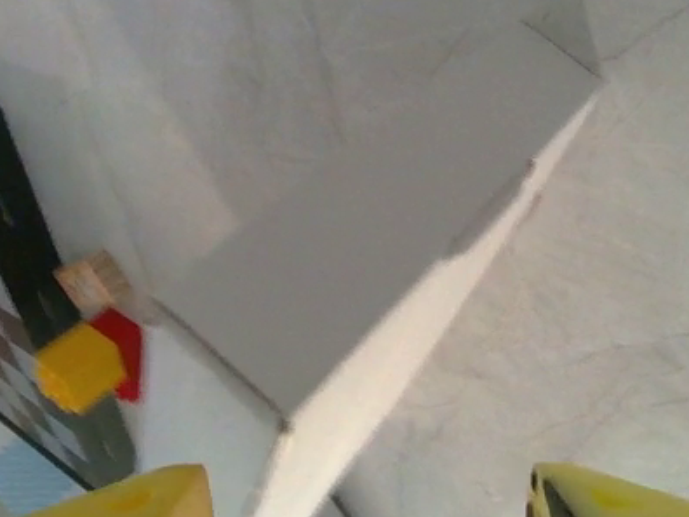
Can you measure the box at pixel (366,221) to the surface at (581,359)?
A straight line from the box at pixel (366,221) to the surface at (581,359) would be 137 millimeters long.
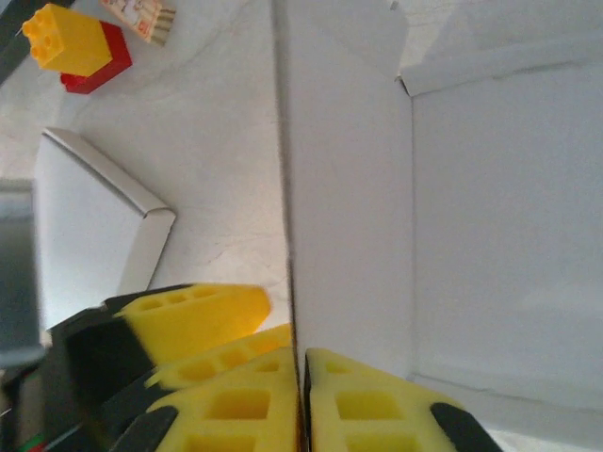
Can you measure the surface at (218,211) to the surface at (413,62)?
A straight line from the surface at (218,211) to the surface at (413,62) would be 175 millimeters long.
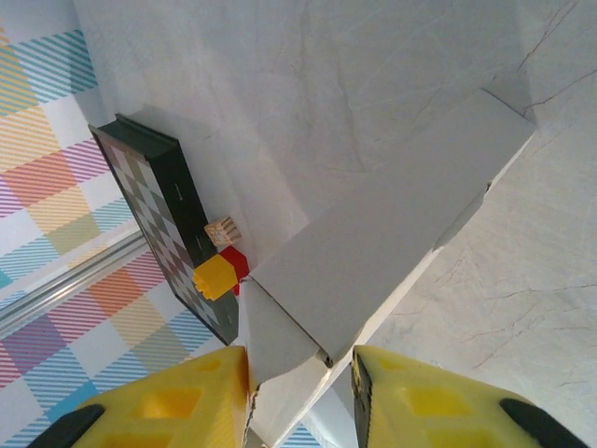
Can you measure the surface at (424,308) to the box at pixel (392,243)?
A straight line from the surface at (424,308) to the box at pixel (392,243) would be 173 millimeters long.
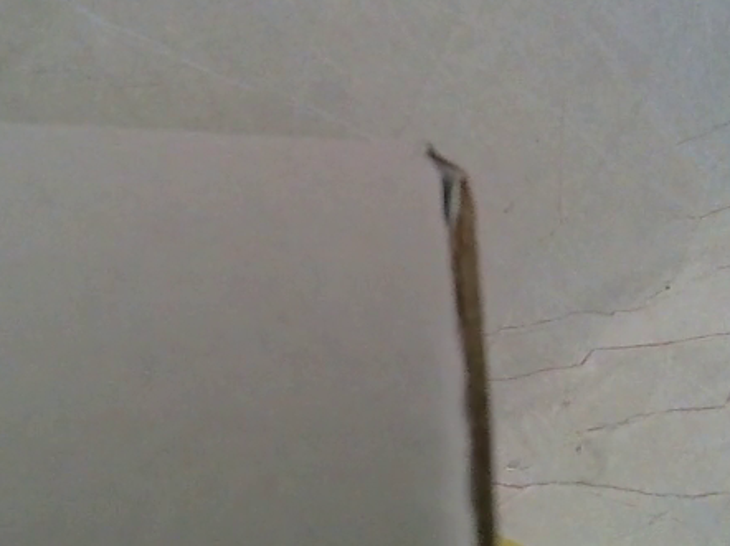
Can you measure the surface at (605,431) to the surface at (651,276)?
A straight line from the surface at (605,431) to the surface at (651,276) would be 34 millimeters long.
